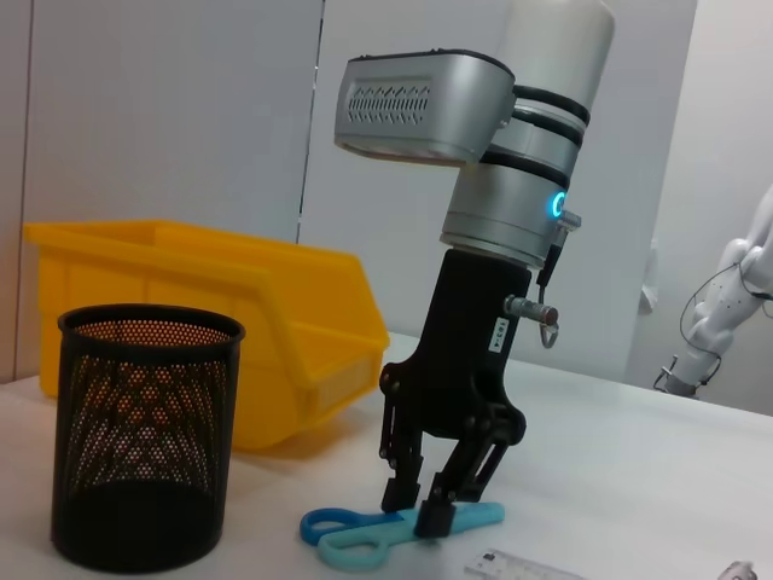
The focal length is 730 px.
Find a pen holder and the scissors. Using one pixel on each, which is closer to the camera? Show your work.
Pen holder: at (145, 435), depth ≈ 32.0 cm
Scissors: at (362, 538), depth ≈ 37.3 cm
Comparison: 32.0 < 37.3
Closer: pen holder
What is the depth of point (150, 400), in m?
0.32
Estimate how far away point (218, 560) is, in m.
0.35
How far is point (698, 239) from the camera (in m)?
2.35
